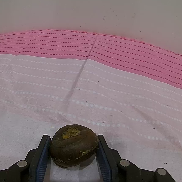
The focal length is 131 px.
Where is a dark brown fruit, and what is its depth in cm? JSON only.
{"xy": [74, 145], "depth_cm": 9.5}
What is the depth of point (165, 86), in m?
0.175
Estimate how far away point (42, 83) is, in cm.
17.9
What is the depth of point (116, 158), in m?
0.084
